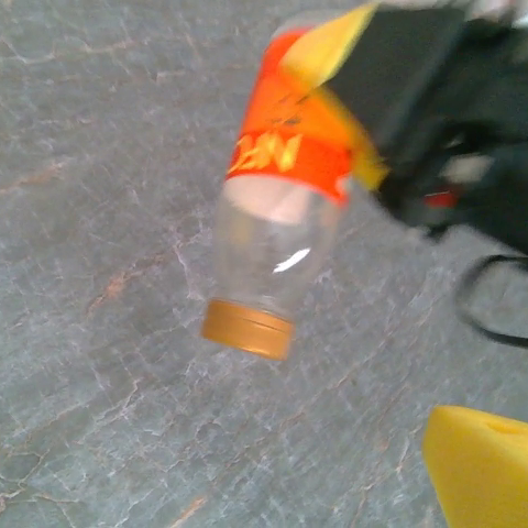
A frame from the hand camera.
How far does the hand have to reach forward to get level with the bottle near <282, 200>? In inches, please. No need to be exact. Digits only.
4
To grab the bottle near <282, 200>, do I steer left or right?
right
